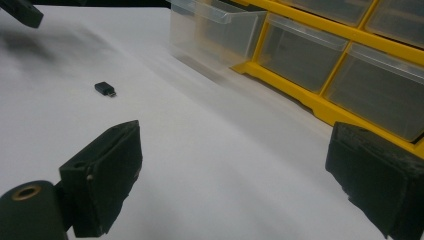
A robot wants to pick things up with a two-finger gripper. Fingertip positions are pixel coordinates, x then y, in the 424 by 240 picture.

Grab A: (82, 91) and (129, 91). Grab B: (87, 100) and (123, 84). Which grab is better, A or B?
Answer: B

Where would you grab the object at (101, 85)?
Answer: [[91, 96], [117, 86]]

